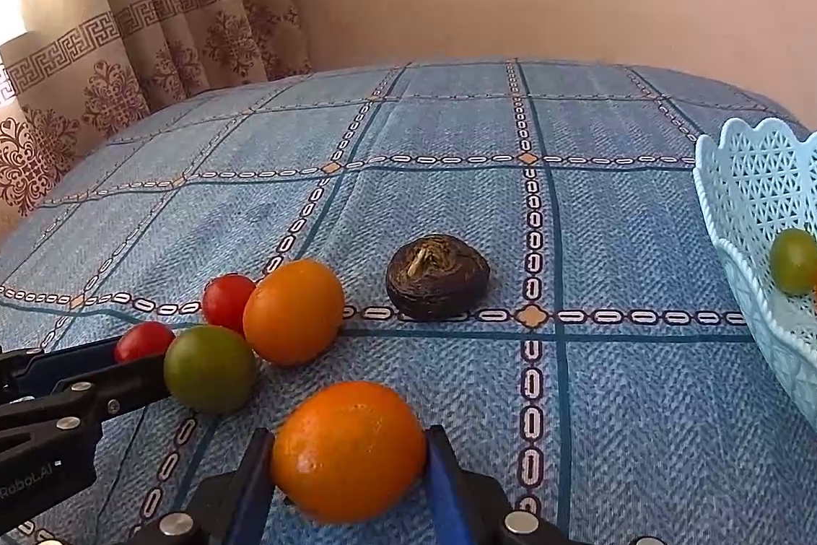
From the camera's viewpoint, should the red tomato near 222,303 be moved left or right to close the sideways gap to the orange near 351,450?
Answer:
Right
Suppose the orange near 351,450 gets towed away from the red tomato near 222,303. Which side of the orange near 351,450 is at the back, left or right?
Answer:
Left
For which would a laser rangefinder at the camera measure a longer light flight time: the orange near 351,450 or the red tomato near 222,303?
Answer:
The red tomato
